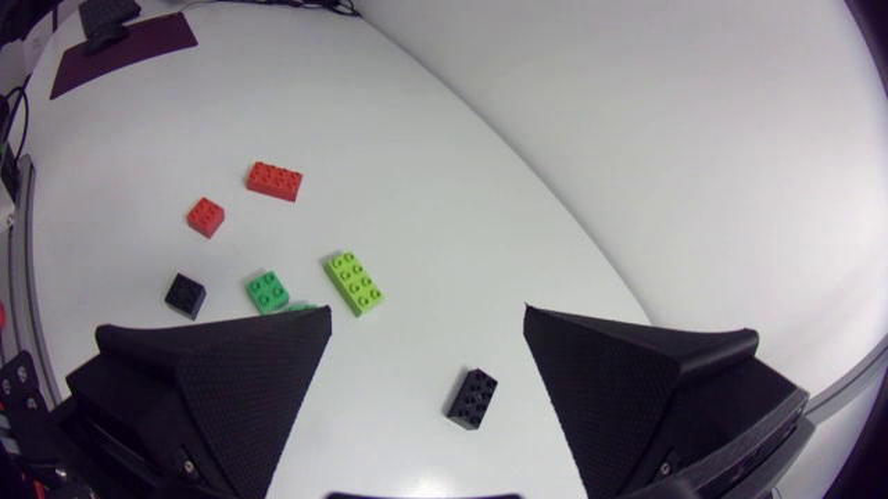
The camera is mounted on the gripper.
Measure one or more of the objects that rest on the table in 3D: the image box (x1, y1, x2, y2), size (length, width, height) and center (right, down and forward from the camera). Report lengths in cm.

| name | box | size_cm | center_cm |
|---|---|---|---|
| red toy brick | [187, 197, 225, 238] | [3.8, 3.2, 2.3] | [-24.6, -2.7, 25.9] |
| black toy brick | [447, 369, 498, 430] | [6.3, 3.7, 2.3] | [3.0, 16.2, 31.2] |
| lime green toy brick | [325, 252, 383, 316] | [6.4, 3.2, 2.3] | [-9.5, 3.7, 31.6] |
| red toy brick | [247, 161, 302, 201] | [6.2, 3.0, 2.3] | [-19.9, -7.6, 32.6] |

